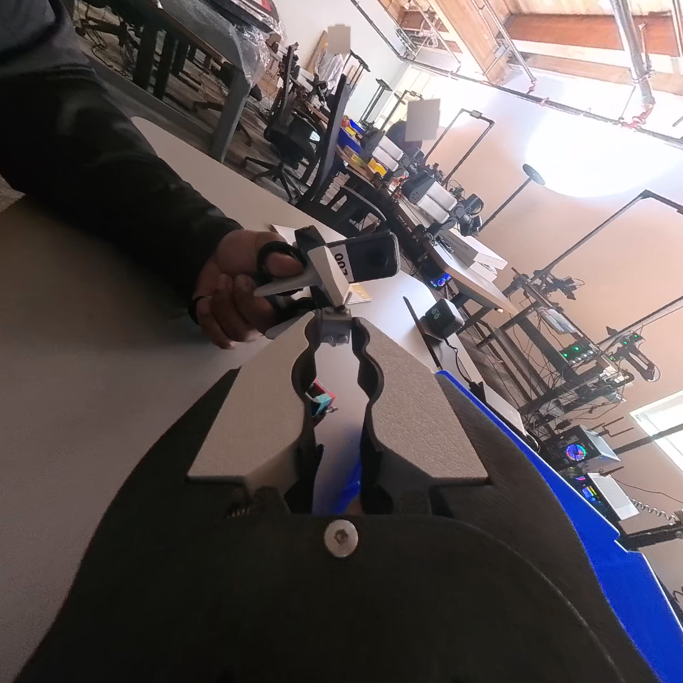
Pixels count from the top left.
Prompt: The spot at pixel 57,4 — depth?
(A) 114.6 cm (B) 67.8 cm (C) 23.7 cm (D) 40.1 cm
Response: C

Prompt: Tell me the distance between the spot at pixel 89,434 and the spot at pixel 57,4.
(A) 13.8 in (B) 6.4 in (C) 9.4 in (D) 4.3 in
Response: A

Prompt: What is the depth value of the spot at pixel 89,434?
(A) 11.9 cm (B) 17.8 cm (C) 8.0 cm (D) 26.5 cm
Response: B

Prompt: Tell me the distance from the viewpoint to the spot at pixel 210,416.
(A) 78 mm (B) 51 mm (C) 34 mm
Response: A

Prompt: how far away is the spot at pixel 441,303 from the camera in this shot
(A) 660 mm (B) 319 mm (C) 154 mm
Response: A

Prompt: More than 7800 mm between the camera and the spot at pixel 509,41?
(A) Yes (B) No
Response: B

